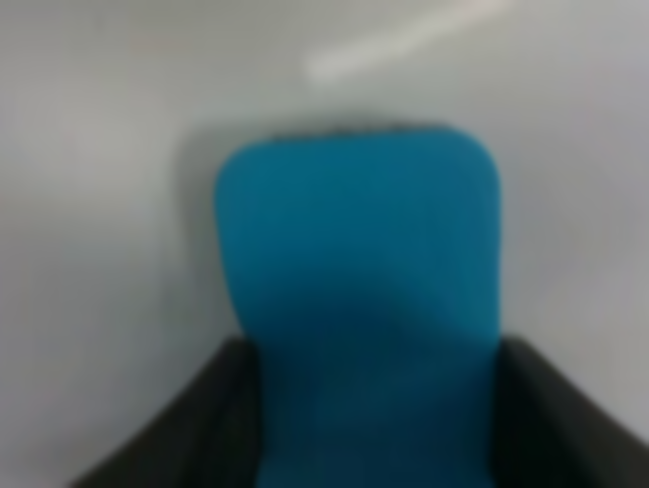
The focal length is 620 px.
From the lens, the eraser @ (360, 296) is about 0.119 m away.
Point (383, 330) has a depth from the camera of 0.120 m.
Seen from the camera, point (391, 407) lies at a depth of 0.122 m.
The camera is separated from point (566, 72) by 0.119 m.
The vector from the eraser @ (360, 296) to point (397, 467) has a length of 0.036 m.
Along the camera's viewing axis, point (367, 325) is 0.120 m out.
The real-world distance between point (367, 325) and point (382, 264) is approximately 0.013 m.
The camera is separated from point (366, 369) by 0.121 m.
